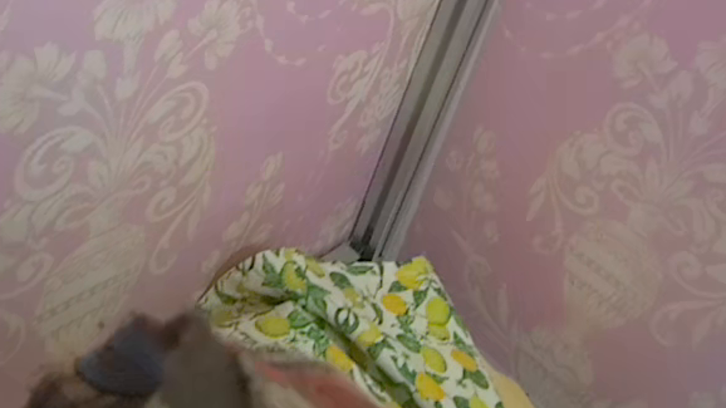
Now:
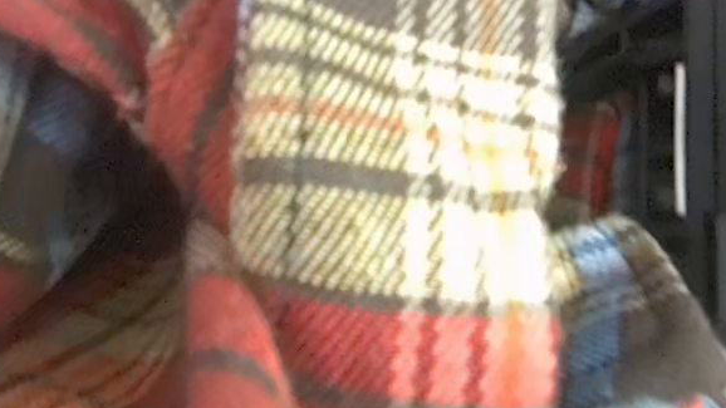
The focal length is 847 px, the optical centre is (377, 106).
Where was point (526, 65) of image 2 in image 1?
moved
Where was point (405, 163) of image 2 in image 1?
moved
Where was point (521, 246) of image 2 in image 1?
moved
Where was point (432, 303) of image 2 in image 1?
moved
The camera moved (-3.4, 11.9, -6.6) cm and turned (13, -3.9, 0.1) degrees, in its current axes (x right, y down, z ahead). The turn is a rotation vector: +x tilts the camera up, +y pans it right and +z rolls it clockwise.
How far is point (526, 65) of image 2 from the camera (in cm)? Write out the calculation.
In image 1: it moved, so can't triangulate
Depth ≈ 6.8 cm
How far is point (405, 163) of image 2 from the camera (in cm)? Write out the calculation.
In image 1: it moved, so can't triangulate
Depth ≈ 6.2 cm
